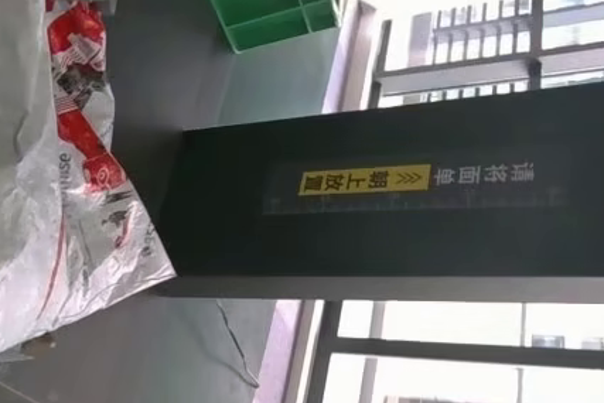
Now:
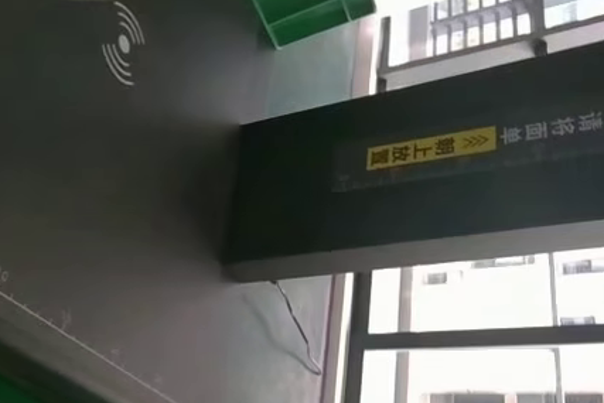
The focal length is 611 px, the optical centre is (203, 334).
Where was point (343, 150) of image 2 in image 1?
[278, 171]
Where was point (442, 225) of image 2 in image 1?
[364, 262]
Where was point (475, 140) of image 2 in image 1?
[409, 177]
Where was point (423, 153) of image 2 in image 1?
[356, 184]
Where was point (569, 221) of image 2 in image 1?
[486, 273]
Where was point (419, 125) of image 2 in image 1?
[357, 153]
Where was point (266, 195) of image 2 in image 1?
[199, 210]
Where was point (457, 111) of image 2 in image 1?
[396, 144]
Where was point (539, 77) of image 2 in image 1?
[479, 119]
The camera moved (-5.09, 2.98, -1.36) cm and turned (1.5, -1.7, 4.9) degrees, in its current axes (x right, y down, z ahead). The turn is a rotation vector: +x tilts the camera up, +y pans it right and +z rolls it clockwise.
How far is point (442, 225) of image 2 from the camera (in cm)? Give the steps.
In image 1: (364, 262)
Lens distortion: small
Without the rotation = (364, 262) rotated by (-1.5, 1.7, -4.9) degrees = (377, 263)
Disparity in x = 377 - 442 = -65 px
Pixels from centre = 377 - 203 = 174 px
Depth = (focal length · move right - pixels from centre · move ahead) / disparity = (611 · (-5.09) - 174 · (-1.36)) / (-65) = (-3109.99 - (-236.64)) / (-65) = -2873.35 / (-65) = 44.2 cm
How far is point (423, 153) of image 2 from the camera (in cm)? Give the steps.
In image 1: (356, 184)
Lens distortion: small
Without the rotation = (356, 184) rotated by (-1.5, 1.7, -4.9) degrees = (362, 186)
Disparity in x = 362 - 423 = -61 px
Pixels from centre = 362 - 203 = 159 px
Depth = (focal length · move right - pixels from centre · move ahead) / disparity = (611 · (-5.09) - 159 · (-1.36)) / (-61) = (-3109.99 - (-216.24)) / (-61) = -2893.75 / (-61) = 47.4 cm
